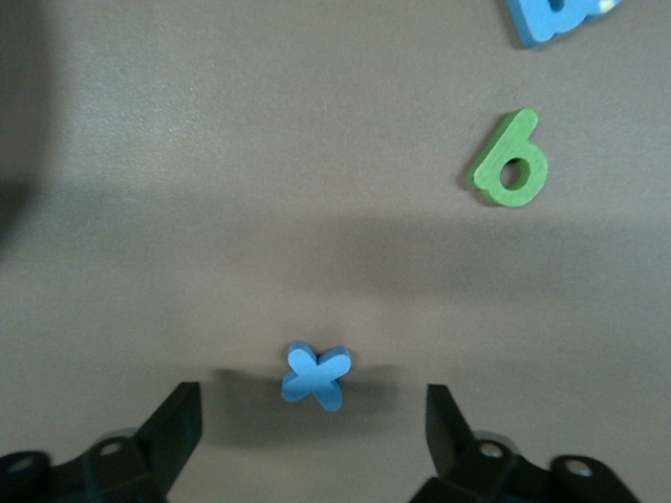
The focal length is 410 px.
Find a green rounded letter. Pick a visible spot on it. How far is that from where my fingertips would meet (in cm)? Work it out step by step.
Where the fingertips would meet: at (313, 409), depth ≈ 16.4 cm
Green rounded letter: at (511, 162), depth ≈ 15.1 cm
Ahead = object depth - fingertip depth = 15.1 - 16.4 = -1.3 cm
Right of the fingertips ≈ 7.4 cm
Down from the fingertips ≈ -9.7 cm
Distance = sqrt(ahead^2 + right^2 + down^2) = sqrt((-1.3)^2 + 7.4^2 + (-9.7)^2) = 12.3 cm
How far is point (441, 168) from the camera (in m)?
0.15
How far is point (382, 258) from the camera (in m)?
0.16
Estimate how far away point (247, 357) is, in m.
0.16
